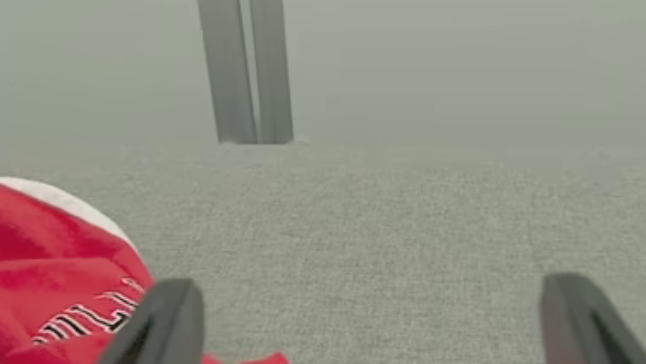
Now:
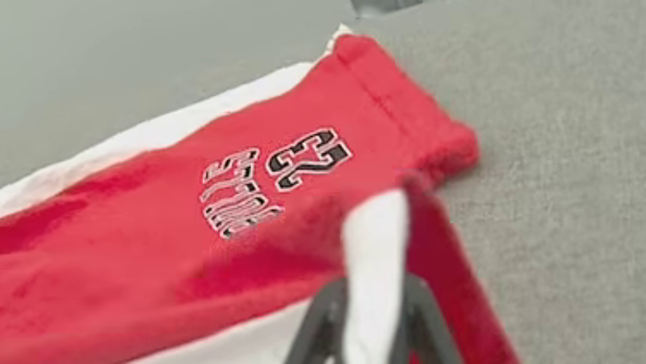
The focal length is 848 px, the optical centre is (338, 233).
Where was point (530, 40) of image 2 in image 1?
[394, 190]
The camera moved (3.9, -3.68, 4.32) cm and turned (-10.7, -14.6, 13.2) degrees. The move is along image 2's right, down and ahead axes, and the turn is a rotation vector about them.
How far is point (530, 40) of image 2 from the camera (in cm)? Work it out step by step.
Same point in image 1: (394, 190)
Lens distortion: small
With the camera's turn undone = (394, 190) rotated by (10.7, 14.6, -13.2) degrees = (592, -17)
Shift in x = 592 - 530 = 62 px
Pixels from centre = 592 - 338 = 254 px
Depth = (focal length * move right - pixels from centre * move ahead) / shift = (848 * 3.9 - 254 * 4.32) / 62 = (3307.2 - 1097.28) / 62 = 2209.92 / 62 = 35.6 cm
